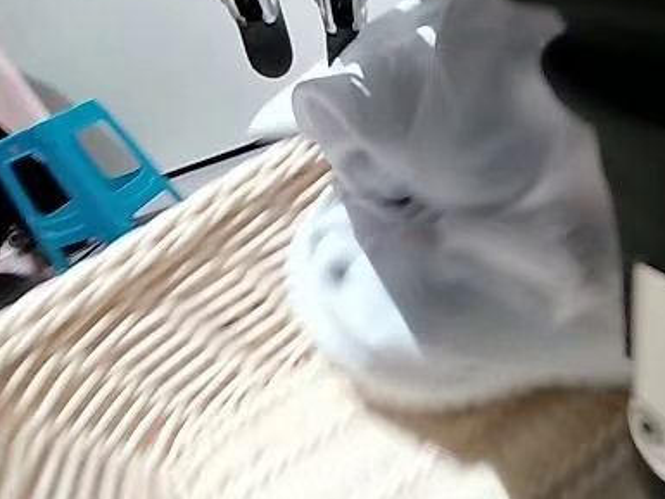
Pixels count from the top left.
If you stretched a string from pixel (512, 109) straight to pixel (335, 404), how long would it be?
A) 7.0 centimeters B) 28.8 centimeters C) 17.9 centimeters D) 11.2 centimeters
D) 11.2 centimeters
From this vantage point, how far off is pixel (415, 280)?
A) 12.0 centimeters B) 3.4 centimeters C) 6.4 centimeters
A) 12.0 centimeters
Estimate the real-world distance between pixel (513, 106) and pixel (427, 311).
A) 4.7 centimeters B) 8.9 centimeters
A) 4.7 centimeters
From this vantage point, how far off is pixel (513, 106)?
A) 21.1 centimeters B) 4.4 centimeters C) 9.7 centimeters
C) 9.7 centimeters
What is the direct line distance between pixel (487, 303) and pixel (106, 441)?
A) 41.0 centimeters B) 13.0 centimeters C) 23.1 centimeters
B) 13.0 centimeters
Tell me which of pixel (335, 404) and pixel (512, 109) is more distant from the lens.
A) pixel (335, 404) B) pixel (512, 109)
A) pixel (335, 404)
